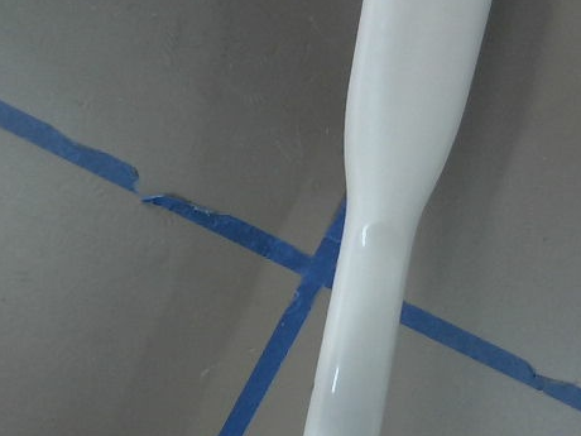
- Depth estimate for pixel (302, 345), please. Use mm. Leave out the unit.
= 256
- Depth estimate for pixel (395, 372), please. Use mm. Leave out the unit.
= 256
- Depth estimate for pixel (116, 253), please. Use mm. Leave out the unit.
= 252
